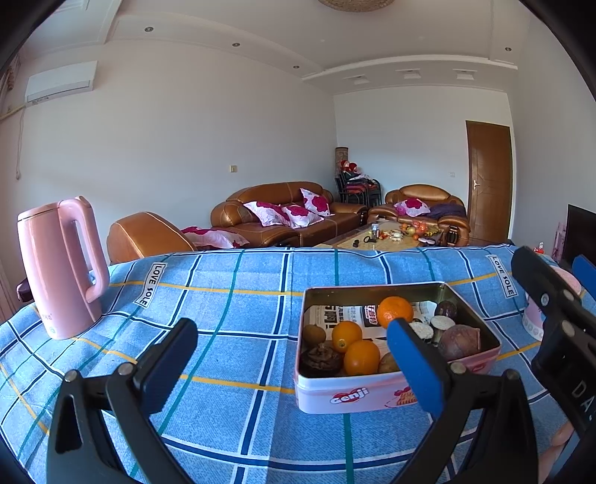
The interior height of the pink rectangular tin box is 4.5 cm.
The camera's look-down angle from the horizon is 16 deg.
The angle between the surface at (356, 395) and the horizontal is 89 deg.
